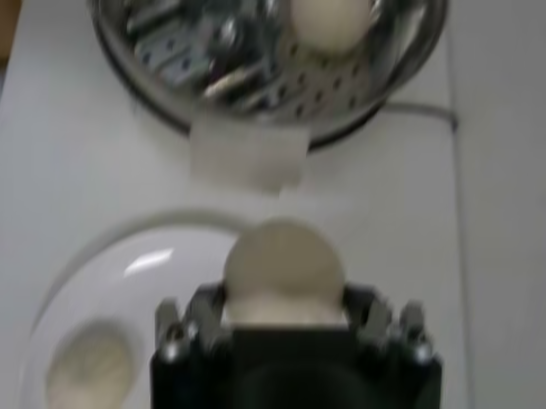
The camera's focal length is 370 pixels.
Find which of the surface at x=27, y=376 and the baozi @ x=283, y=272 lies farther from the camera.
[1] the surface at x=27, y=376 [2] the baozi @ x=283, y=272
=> 1
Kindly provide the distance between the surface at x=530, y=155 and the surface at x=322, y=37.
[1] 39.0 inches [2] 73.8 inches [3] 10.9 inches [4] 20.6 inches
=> 3
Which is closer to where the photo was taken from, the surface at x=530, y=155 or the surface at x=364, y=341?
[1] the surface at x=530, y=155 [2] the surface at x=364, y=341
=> 2
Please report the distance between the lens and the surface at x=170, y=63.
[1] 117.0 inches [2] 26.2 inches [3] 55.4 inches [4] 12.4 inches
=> 4
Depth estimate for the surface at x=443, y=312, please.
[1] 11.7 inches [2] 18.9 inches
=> 2
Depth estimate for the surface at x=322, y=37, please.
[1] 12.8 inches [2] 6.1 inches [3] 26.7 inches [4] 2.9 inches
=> 1
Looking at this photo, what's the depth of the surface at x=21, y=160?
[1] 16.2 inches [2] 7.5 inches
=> 1
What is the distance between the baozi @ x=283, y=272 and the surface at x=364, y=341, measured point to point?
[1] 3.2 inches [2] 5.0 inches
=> 1
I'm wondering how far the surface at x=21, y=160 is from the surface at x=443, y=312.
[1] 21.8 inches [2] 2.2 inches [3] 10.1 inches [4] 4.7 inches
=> 1
